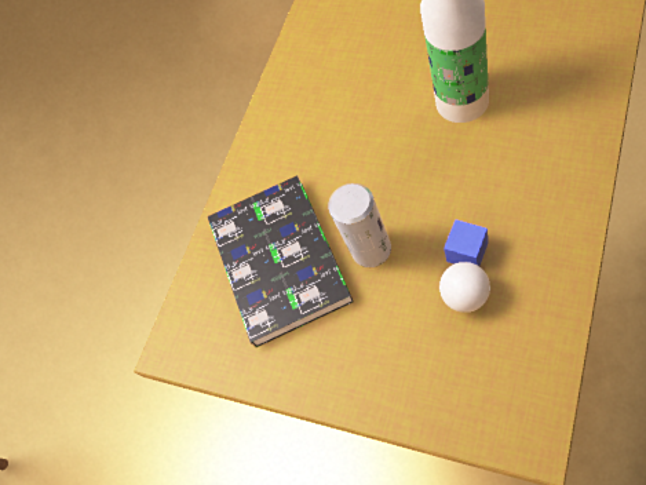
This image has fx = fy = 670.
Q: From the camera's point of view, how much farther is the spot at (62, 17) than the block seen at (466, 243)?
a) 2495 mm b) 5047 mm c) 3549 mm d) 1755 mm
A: d) 1755 mm
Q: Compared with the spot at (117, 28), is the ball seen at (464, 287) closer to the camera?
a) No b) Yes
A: b) Yes
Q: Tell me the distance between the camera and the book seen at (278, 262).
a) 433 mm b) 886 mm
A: b) 886 mm
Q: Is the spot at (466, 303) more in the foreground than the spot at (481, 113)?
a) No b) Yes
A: b) Yes
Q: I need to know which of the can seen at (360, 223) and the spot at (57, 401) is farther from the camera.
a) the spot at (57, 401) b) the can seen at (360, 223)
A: a) the spot at (57, 401)
